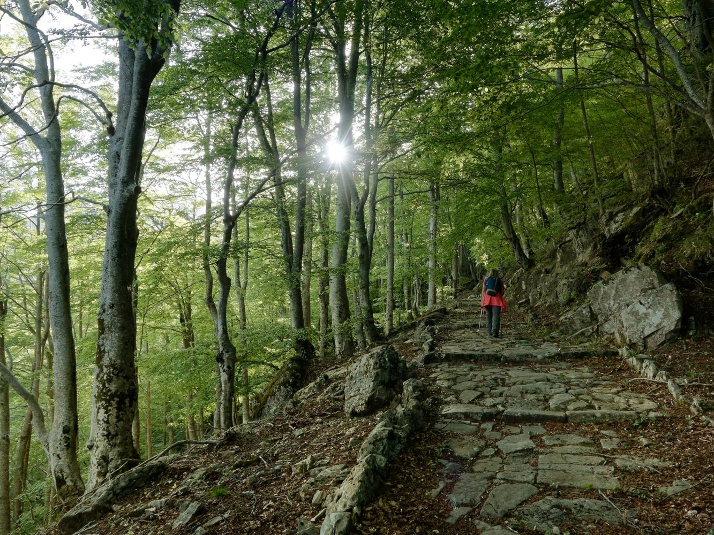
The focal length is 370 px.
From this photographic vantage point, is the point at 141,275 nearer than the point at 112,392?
No

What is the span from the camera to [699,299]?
20.8 ft

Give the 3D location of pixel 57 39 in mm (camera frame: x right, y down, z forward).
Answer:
(-4639, -3540, 5818)

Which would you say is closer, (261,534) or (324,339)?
(261,534)

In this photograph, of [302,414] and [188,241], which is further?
[188,241]

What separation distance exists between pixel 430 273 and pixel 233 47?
41.4 feet

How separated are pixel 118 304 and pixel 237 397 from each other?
30.5ft

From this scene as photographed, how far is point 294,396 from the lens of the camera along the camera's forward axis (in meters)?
7.78

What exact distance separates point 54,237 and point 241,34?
592cm

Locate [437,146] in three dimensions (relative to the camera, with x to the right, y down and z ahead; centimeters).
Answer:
(205, -309, 947)

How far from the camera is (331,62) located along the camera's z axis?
14.6 meters

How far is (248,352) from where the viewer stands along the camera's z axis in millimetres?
10166

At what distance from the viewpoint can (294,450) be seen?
4817 millimetres

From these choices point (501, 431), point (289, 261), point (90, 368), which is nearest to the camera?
point (501, 431)

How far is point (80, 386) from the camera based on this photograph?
18134 millimetres

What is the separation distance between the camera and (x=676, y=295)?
609cm

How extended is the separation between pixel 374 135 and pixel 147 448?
1845 centimetres

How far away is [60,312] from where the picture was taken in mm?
7551

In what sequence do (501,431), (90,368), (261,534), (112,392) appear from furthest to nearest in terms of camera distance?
(90,368) → (112,392) → (501,431) → (261,534)

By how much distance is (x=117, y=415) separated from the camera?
5610 mm

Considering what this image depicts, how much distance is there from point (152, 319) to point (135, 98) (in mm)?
11946

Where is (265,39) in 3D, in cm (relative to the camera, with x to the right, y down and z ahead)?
(-204, -510, 834)

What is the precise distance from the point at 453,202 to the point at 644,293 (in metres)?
8.43
